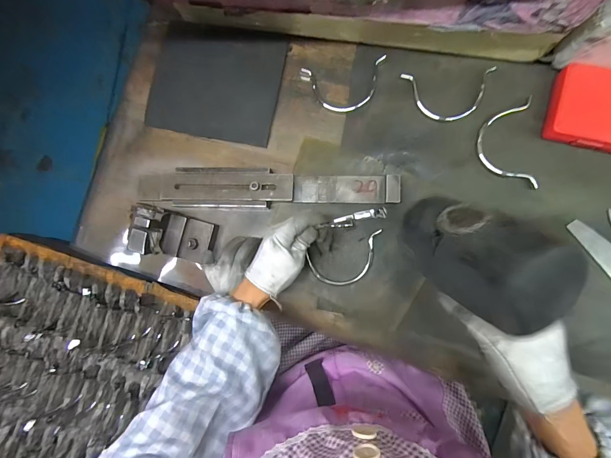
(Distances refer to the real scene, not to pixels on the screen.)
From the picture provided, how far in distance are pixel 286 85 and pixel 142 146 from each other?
251 millimetres

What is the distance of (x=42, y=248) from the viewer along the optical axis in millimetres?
652

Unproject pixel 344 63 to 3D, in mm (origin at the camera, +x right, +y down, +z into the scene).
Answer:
(61, -255, 462)

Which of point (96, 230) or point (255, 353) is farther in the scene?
point (96, 230)

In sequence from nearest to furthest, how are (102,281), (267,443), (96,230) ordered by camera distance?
(267,443) → (96,230) → (102,281)

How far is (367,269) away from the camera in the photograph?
42.6 cm

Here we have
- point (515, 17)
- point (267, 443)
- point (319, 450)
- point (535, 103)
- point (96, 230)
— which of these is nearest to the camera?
point (319, 450)

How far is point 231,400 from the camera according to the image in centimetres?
34.5

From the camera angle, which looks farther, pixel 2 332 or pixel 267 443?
pixel 2 332

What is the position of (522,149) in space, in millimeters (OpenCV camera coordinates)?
(304, -111, 421)

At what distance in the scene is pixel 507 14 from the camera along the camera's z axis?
317 mm

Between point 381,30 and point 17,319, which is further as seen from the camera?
point 17,319

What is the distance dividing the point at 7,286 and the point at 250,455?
2.565ft

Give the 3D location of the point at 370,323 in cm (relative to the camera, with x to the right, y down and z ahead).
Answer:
(9.4, 13.7, 43.6)

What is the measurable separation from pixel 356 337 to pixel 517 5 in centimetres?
43.4

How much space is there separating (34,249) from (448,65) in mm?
867

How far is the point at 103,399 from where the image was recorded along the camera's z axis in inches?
25.69

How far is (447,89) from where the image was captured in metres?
0.447

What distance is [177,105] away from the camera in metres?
0.488

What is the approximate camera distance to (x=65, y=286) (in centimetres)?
65.3

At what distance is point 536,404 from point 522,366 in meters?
0.028

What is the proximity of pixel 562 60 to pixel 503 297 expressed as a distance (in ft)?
1.343

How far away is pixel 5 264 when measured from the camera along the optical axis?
68.3 centimetres
